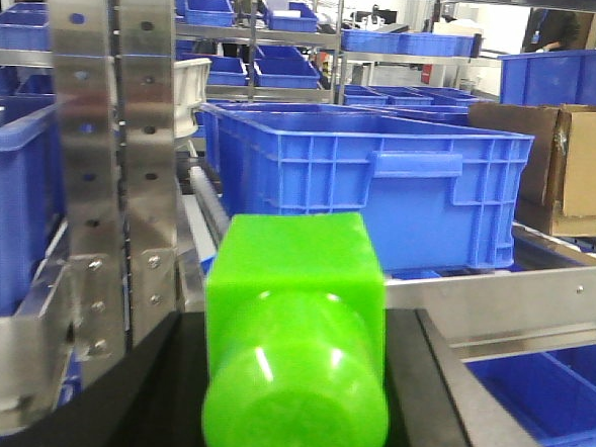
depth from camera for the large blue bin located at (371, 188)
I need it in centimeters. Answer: 56.5 cm
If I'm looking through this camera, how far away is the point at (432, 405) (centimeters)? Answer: 8.2 cm
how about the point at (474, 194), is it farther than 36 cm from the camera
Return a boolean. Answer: true
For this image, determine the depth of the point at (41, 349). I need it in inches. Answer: 17.6 in
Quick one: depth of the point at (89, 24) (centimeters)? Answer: 44.9 cm
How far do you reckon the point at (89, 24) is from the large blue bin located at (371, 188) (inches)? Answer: 13.0 in
